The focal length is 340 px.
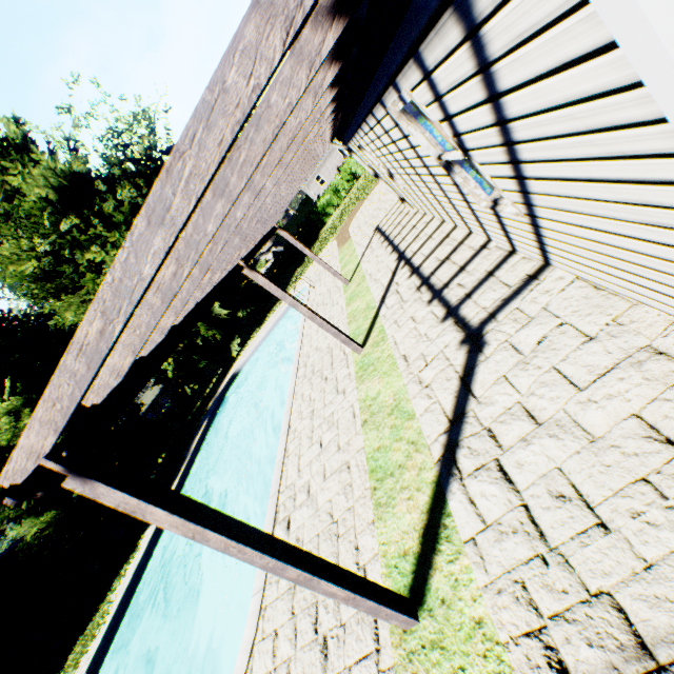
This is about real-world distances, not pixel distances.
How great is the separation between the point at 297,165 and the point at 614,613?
18.0ft

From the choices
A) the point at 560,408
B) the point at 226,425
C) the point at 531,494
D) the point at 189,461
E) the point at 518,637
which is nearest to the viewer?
the point at 518,637

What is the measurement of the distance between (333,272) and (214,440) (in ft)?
43.9

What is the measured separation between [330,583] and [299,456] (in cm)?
417

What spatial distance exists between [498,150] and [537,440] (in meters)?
2.35

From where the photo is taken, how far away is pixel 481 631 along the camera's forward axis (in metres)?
2.41

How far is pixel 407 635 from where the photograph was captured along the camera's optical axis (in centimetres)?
283

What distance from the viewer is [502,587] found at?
246 centimetres

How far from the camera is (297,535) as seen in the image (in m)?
5.05

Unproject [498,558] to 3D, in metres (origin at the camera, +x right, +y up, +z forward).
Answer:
(1.25, -1.71, 2.60)

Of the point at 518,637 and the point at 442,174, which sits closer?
the point at 518,637

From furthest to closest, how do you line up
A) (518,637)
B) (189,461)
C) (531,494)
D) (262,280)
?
(189,461), (262,280), (531,494), (518,637)

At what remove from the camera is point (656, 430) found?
2262 mm

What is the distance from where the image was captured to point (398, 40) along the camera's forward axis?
2162 mm

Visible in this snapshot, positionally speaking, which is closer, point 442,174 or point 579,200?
point 579,200

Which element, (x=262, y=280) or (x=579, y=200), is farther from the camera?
(x=262, y=280)

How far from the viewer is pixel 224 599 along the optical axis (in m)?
11.5

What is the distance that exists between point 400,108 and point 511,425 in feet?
10.5

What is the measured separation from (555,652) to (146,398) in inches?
3150

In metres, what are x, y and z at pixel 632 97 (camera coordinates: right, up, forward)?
(1.07, 0.87, 1.22)

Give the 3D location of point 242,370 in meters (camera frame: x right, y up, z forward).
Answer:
(-6.52, -2.29, 23.30)

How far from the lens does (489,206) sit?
12.6 ft

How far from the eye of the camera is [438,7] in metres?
1.60
